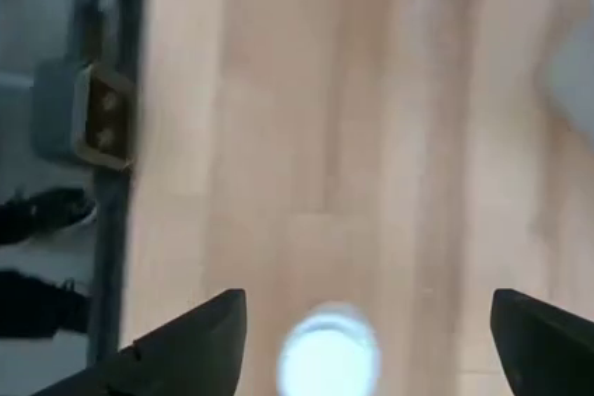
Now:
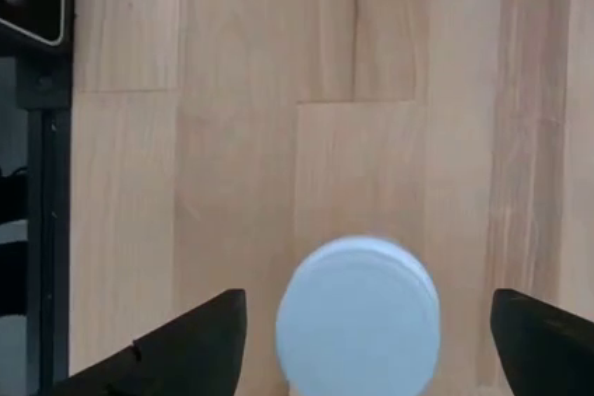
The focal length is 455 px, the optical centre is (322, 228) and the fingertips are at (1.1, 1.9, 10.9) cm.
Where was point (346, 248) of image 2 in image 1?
[323, 317]
